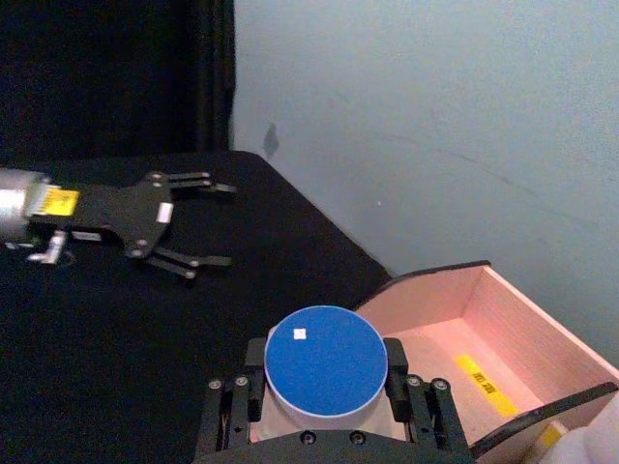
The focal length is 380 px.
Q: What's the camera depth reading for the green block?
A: Can't see any green block.
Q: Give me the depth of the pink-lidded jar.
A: Not in this picture.
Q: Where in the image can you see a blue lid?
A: (326, 361)
